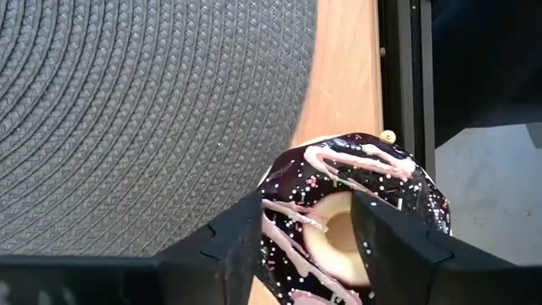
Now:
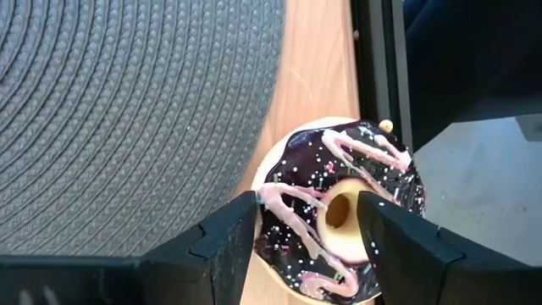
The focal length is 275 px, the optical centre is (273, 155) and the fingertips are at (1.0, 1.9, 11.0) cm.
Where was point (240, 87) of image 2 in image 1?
[271, 104]
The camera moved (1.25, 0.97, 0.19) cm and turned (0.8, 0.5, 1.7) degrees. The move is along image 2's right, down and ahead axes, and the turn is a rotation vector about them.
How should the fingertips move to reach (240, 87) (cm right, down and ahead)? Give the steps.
In image 1: (271, 104)
Lens distortion: small
With the camera's turn undone = (271, 104) rotated by (-0.8, -0.5, -1.7) degrees = (267, 108)
Disparity in x = 267 - 240 = 27 px
Pixels from centre = 267 - 273 = -6 px
Depth = (focal length × move right - pixels from centre × move ahead) / disparity = (275 × 1.25 - (-6) × 0.19) / 27 = (343.75 - (-1.14)) / 27 = 344.89 / 27 = 12.8 cm
Right of the camera = (x - centre x) × depth / focal length = (240 - 273) × 12.8 / 275 = -1.5 cm
Down from the camera = (y - centre y) × depth / focal length = (87 - 155) × 12.8 / 275 = -3.2 cm
Offset = (right, down, depth) - fingertips = (-1.5, -3.2, 12.8) - (1.0, 1.9, 11.0) = (-2.5, -5.1, 1.8) cm
Between the fingers? no
